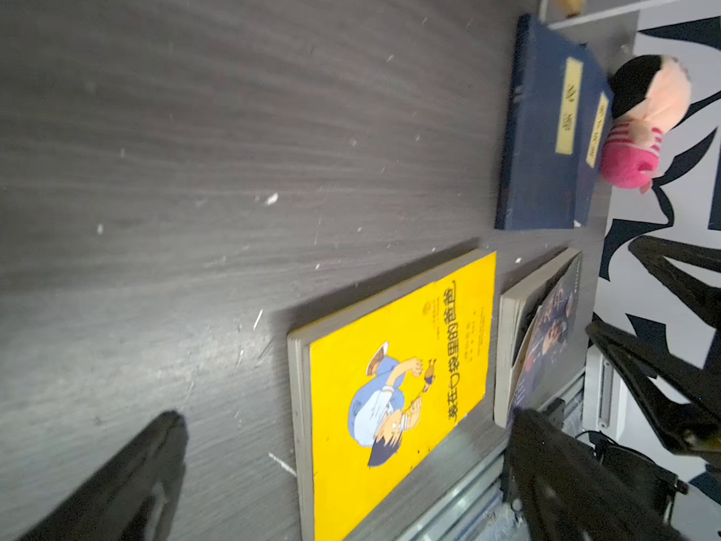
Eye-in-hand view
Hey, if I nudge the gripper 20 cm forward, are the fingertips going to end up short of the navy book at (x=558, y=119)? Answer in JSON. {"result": true}
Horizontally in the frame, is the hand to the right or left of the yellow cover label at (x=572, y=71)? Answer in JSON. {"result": "left"}
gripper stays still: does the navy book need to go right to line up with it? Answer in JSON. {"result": false}
